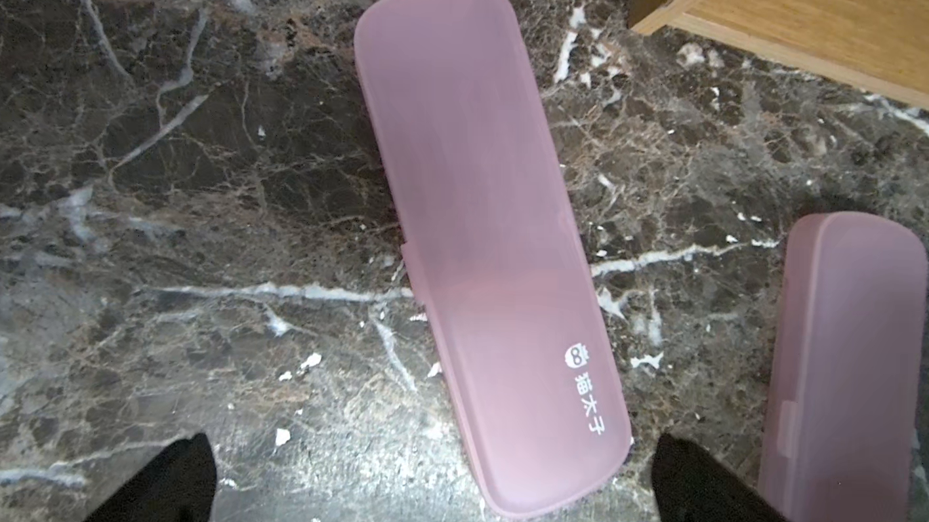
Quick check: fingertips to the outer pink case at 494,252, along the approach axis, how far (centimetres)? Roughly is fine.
10 centimetres
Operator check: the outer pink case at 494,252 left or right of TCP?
right
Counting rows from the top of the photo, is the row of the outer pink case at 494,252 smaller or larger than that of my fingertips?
smaller
